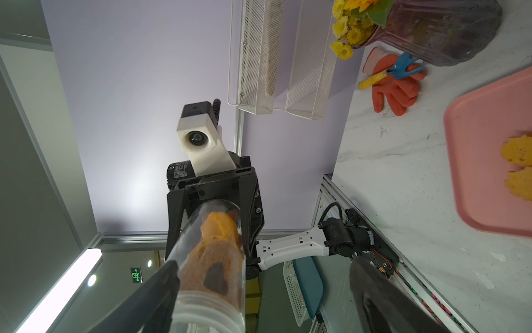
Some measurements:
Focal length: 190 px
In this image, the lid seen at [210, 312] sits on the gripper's left.
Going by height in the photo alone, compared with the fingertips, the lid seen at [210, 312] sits lower.
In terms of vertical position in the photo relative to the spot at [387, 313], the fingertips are further up.
